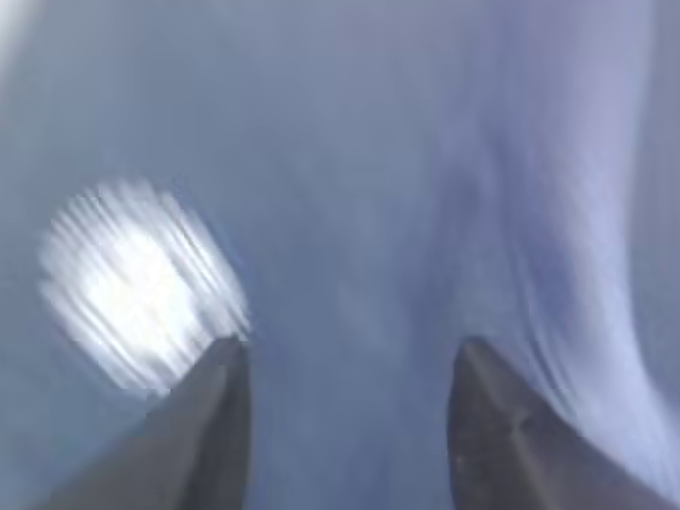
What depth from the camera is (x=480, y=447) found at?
4.04 inches

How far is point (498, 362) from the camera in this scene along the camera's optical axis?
0.362ft

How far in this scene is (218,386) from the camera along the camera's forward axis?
0.332ft

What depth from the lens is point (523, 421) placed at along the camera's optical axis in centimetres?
9.3

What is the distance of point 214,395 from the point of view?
0.10m

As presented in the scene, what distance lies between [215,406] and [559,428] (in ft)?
0.14

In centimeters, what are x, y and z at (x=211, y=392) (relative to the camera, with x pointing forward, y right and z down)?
(9.9, -1.7, 1.8)

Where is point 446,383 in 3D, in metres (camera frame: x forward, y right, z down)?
(0.163, 0.023, 0.028)

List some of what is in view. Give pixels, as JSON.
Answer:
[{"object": "round white logo", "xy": [136, 281]}]

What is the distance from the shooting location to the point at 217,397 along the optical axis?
0.10m

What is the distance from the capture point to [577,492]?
0.08 meters

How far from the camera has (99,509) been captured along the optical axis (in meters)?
0.07
